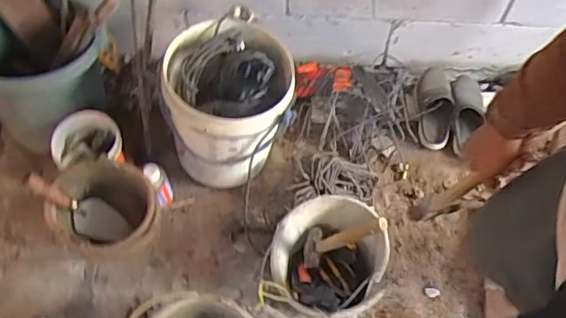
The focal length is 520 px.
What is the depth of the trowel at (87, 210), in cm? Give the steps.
Opposite edges: (26, 181), (133, 228)
True size ≈ 28.4 cm
Size in pixels = √((133 - 26)² + (228 - 181)²) = 117 px
Depth = focal length · true size / size in pixels = 520 · 28.4 / 117 = 126.2 cm
